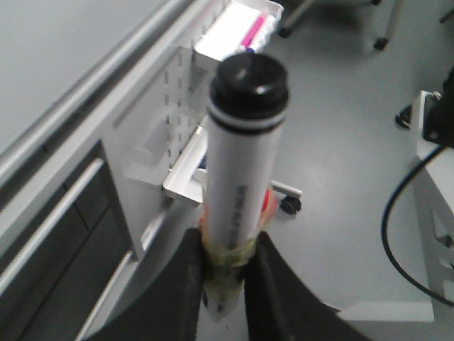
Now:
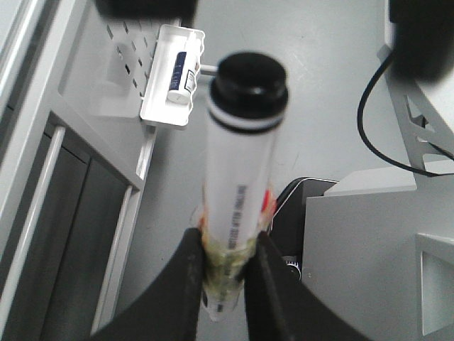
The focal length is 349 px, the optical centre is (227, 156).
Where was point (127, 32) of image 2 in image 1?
[179, 106]
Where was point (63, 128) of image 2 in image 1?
[101, 162]
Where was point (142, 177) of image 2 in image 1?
[144, 248]
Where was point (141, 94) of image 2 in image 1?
[170, 166]
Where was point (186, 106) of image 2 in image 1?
hidden
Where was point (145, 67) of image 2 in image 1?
[181, 144]
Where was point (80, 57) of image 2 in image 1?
[137, 107]
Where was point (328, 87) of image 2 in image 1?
[343, 213]
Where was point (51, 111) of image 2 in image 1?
[99, 140]
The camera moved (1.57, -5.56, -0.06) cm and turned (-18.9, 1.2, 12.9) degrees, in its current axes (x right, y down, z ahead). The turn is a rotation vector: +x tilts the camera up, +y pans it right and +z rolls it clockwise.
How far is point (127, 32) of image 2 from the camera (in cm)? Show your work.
In image 1: (179, 106)
Lens distortion: small
Without the rotation = (179, 106) rotated by (18.9, -1.2, -12.9) degrees = (141, -7)
Disparity in y = -7 - 32 = -39 px
Pixels from centre = -7 - 156 = -163 px
Depth = (focal length × move down - pixels from centre × move ahead) / disparity = (349 × (-5.56) - (-163) × (-0.06)) / (-39) = (-1940.44 - 9.78) / (-39) = -1950.22 / (-39) = 50.0 cm
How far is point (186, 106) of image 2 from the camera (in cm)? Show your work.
In image 1: hidden, so can't triangulate
Depth by eye ≈ 62.6 cm
